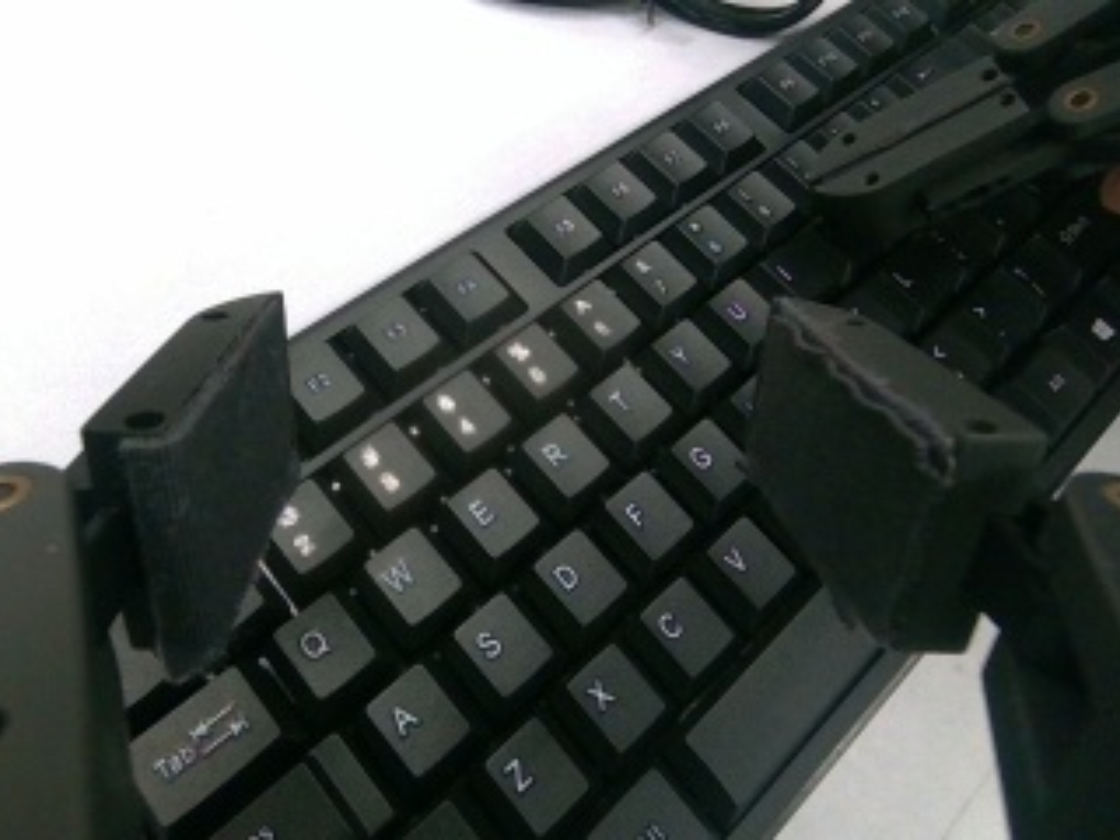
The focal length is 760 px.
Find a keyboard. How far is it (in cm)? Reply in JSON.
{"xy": [547, 656], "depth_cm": 13.2}
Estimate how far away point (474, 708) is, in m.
0.129
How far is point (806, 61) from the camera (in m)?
0.208
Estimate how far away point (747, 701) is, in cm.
13.4
